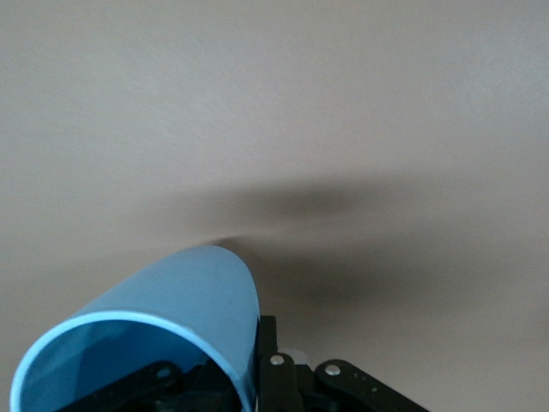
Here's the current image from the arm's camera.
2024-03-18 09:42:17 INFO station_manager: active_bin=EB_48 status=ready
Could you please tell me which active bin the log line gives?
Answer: EB_48
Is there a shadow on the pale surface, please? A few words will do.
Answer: Yes, there is.
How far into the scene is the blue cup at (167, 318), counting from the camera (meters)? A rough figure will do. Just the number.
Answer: 0.10
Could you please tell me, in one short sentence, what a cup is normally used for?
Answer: A cup is normally used for holding drinks.
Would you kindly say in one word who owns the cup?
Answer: Unknown
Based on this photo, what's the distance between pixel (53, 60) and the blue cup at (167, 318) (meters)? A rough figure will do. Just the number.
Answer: 0.19
